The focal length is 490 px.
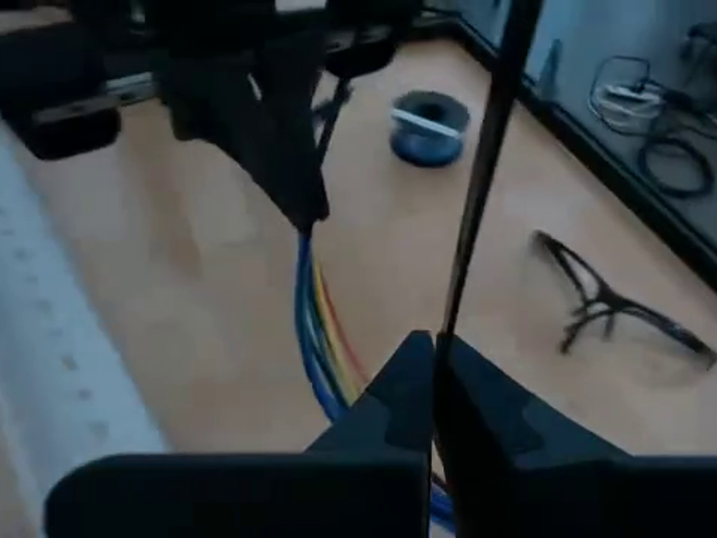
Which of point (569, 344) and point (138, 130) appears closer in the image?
point (569, 344)

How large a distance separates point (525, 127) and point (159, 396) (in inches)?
15.74

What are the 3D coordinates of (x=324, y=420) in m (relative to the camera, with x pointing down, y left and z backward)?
(0.089, 0.019, -0.287)

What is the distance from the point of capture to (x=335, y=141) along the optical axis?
1.456ft

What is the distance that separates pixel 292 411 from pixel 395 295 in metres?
0.110

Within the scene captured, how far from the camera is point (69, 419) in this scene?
27.6 cm

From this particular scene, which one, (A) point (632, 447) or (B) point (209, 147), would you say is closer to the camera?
(A) point (632, 447)

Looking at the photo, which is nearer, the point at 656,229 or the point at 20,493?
the point at 20,493

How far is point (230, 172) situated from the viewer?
409mm

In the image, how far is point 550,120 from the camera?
459 mm

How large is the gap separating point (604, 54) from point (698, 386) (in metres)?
2.563

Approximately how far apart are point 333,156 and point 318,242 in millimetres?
99

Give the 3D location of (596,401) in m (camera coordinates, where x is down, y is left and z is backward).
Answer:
(0.086, -0.155, -0.304)

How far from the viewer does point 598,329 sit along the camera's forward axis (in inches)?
13.32

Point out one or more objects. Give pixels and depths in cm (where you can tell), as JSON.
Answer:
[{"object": "blue roll", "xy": [427, 127], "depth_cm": 40.1}, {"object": "coloured wires", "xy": [324, 351]}, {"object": "thin black zip tie", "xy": [481, 178]}]

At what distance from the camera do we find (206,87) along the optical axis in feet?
0.713

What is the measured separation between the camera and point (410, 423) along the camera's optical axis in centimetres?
6.5

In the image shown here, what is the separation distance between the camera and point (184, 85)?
217 millimetres
